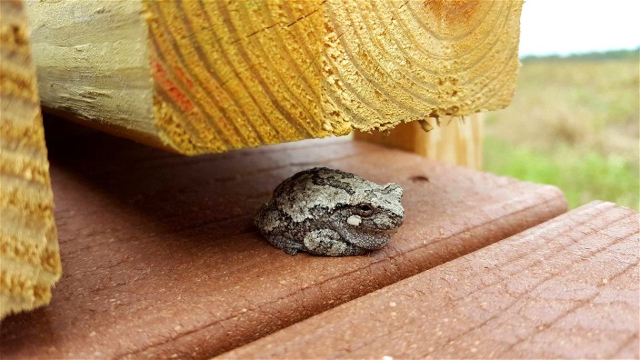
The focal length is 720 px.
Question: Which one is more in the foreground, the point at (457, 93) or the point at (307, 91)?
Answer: point at (307, 91)

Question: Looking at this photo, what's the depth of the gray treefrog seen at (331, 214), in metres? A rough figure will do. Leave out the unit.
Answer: 0.19

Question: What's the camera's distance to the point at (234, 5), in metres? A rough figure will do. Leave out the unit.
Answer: 0.15

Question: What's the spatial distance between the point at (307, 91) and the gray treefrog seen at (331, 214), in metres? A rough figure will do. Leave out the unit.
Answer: 0.04

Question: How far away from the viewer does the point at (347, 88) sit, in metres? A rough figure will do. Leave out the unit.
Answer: 0.17

